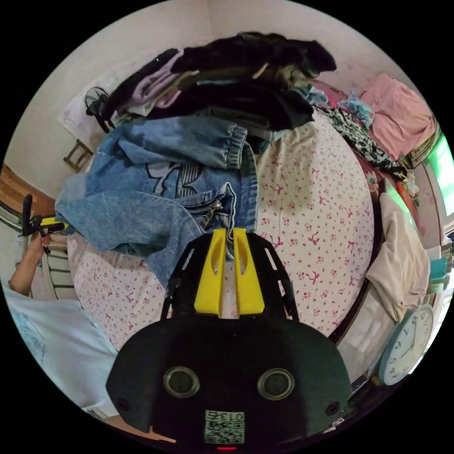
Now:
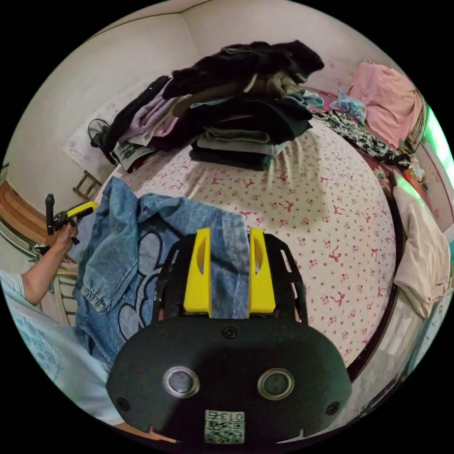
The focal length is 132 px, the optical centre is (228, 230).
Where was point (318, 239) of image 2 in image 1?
[301, 223]
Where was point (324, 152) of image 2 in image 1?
[321, 146]
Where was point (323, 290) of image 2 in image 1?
[300, 267]
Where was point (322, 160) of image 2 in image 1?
[317, 153]
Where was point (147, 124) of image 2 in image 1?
[149, 94]
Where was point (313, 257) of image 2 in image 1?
[294, 237]
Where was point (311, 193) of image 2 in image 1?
[301, 181]
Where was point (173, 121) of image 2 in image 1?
[176, 94]
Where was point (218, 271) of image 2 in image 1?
hidden
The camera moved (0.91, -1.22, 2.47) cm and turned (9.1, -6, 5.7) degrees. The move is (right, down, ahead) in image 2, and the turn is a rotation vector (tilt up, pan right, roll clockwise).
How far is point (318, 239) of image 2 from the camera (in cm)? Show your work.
In image 1: (301, 223)
Lens distortion: too large to triangulate
Depth ≈ 24.2 cm
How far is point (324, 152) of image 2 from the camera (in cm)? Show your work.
In image 1: (321, 146)
Lens distortion: too large to triangulate
Depth ≈ 33.3 cm
